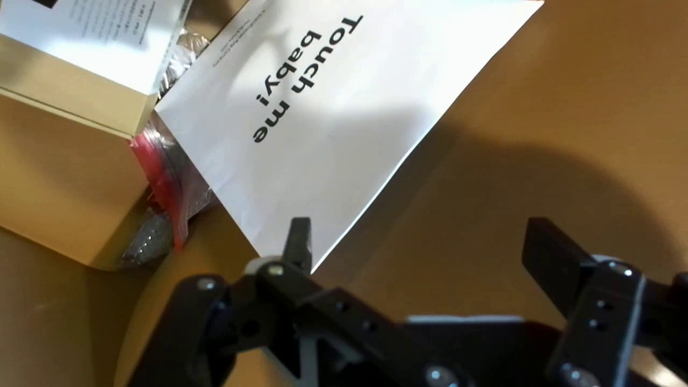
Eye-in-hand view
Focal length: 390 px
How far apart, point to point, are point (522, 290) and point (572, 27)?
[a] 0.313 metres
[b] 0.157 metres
[b]
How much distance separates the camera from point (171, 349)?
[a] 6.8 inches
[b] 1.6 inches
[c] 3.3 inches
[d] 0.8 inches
[c]
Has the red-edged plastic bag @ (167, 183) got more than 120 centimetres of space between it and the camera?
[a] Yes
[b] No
[b]
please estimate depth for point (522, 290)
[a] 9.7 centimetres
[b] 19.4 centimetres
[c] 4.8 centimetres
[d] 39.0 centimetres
[b]
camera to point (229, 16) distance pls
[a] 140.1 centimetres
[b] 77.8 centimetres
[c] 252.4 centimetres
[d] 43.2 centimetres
[d]
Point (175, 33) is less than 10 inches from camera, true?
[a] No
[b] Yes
[a]
